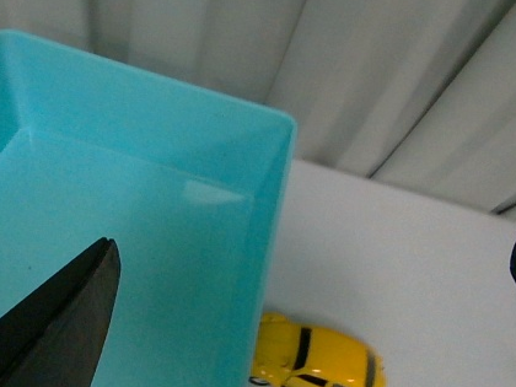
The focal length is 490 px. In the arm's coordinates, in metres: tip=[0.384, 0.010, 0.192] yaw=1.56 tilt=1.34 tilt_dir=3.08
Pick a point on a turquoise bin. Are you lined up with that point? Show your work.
Turquoise bin: pixel (50, 146)
Where the gripper would land if it went straight down: below the picture
Error right in the picture ≈ -0.146 m
Error up in the picture ≈ 0.252 m
Picture right, in the arm's axes = (cos(yaw), sin(yaw)) = (cos(1.56), sin(1.56)) = (0.011, 1.000)
Picture up, in the arm's axes = (-sin(yaw), cos(yaw)) = (-1.000, 0.011)
Move = error right × picture right + error up × picture up = -0.146 × (0.011, 1.000) + 0.252 × (-1.000, 0.011) = (-0.254, -0.143) m
New position = tip + move = (0.384, 0.010) + (-0.254, -0.143) = (0.130, -0.133) m
Length of the move = √((-0.254)² + (-0.143)²) = 0.291 m
Lined up (within 0.02 m)? 0.291 ≥ 0.02, so no
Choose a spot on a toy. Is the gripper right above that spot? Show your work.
Toy: pixel (316, 364)
Where the gripper would land if it went straight down: below the picture
Error right in the picture ≈ 0.083 m
Error up in the picture ≈ 0.075 m
Picture right, in the arm's axes = (cos(yaw), sin(yaw)) = (cos(1.56), sin(1.56)) = (0.011, 1.000)
Picture up, in the arm's axes = (-sin(yaw), cos(yaw)) = (-1.000, 0.011)
Move = error right × picture right + error up × picture up = 0.083 × (0.011, 1.000) + 0.075 × (-1.000, 0.011) = (-0.074, 0.084) m
New position = tip + move = (0.384, 0.010) + (-0.074, 0.084) = (0.310, 0.094) m
Length of the move = √((-0.074)² + 0.084²) = 0.112 m
Lined up (within 0.02 m)? 0.112 ≥ 0.02, so no
